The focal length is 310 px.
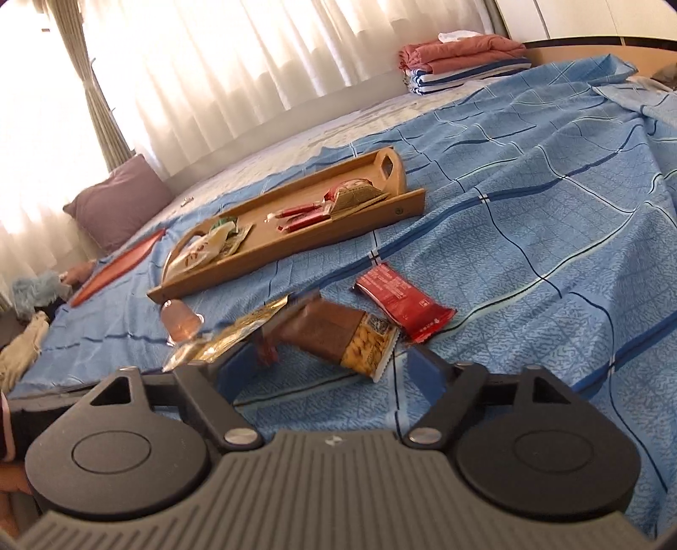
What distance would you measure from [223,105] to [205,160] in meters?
0.346

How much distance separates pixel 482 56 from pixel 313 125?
938 mm

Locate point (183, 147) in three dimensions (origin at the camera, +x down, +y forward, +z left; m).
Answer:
(-0.725, 1.603, 0.899)

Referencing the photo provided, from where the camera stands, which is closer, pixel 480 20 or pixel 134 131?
pixel 480 20

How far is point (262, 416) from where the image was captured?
16.9 centimetres

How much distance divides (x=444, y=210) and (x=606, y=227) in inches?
5.39

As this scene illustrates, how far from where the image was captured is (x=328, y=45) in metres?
1.297

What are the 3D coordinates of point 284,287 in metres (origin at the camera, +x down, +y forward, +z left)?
(0.016, 0.289, 0.047)

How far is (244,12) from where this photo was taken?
3.880 ft

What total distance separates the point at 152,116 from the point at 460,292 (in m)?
1.977

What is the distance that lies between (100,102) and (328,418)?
220.4cm

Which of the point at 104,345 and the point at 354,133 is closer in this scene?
the point at 104,345

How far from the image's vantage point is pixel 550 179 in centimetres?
25.0

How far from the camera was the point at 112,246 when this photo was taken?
4.144 ft

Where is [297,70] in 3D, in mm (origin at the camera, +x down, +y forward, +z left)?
(-1034, 1389, 197)

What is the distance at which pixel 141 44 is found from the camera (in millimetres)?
1229

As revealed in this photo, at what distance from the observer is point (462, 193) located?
30.7 centimetres

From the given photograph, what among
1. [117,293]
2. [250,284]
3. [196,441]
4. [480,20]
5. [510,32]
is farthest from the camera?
[480,20]

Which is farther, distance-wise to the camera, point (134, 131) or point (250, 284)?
point (134, 131)

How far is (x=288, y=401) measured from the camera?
0.173 metres

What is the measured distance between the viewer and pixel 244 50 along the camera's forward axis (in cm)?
131.3

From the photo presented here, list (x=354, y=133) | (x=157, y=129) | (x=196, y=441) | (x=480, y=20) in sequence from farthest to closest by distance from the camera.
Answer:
(x=157, y=129)
(x=480, y=20)
(x=354, y=133)
(x=196, y=441)

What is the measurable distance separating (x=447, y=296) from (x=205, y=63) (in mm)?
1797
